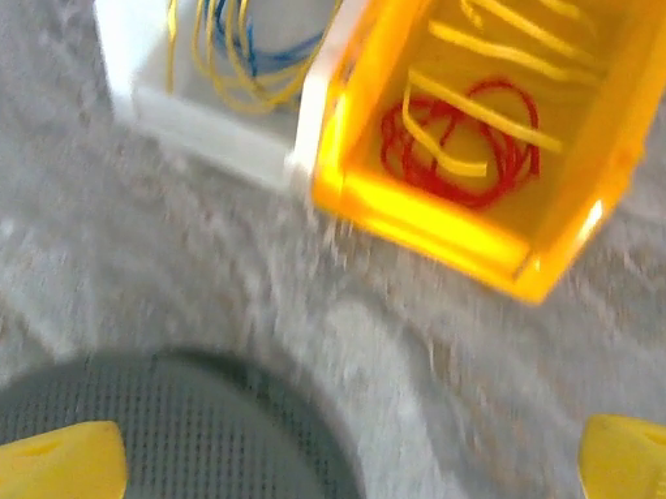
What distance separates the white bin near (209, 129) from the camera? Looks like 26.0 cm.
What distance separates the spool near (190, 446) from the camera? Looks like 20.7 cm.
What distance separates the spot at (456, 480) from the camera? Looks like 25.0 cm.
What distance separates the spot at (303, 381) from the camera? Looks like 27.1 cm.
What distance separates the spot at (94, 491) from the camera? Looks like 8.6 cm.
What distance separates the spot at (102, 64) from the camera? Looks like 32.5 cm.
